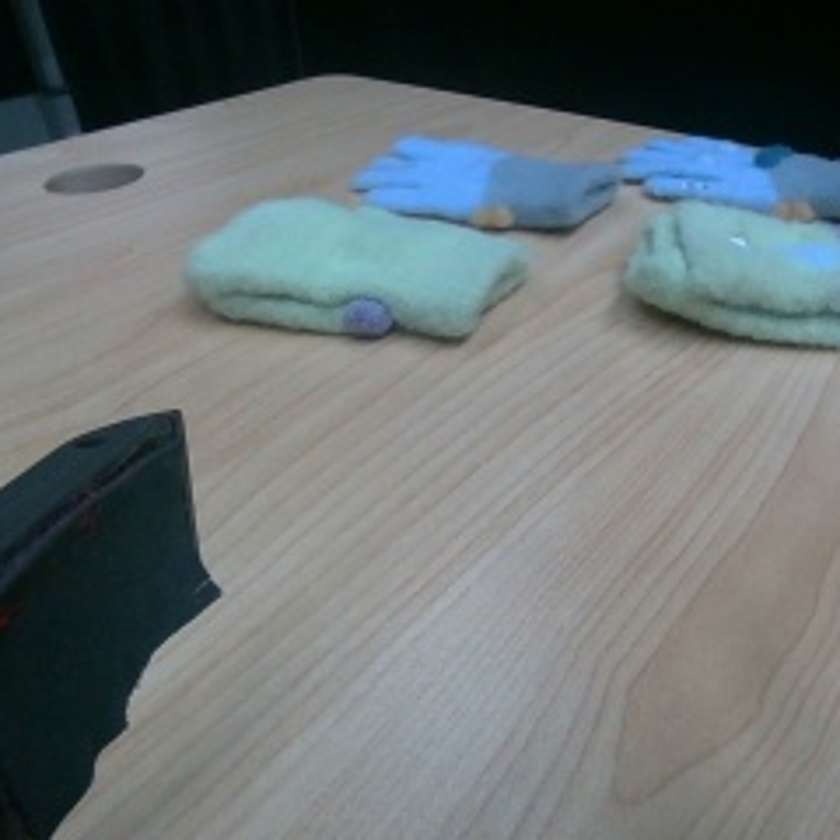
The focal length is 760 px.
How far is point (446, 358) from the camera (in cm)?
24.9
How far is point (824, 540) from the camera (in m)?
0.180
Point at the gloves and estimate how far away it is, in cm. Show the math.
Position in the image: (348, 267)
Edges: (195, 248), (514, 293)
Size in pixels = √((514 − 195)² + (293 − 248)²) = 322 px
Physical size ≈ 11.4 cm
Depth = focal length × physical size / size in pixels = 760 × 11.4 / 322 = 26.9 cm
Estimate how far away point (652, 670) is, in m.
0.152
